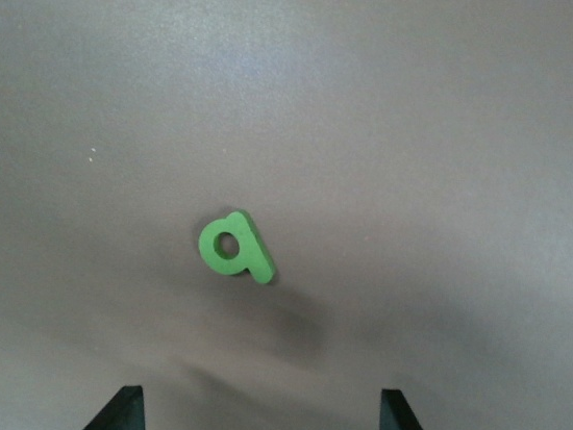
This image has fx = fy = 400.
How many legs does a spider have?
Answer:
Eight legs
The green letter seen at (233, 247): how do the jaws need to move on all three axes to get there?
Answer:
left by 1.4 centimetres, up by 6.0 centimetres and forward by 1.7 centimetres
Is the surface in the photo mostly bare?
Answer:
Yes, most of the surface is empty.
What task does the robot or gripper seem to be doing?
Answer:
Possibly picking up a small object
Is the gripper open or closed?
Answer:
Open
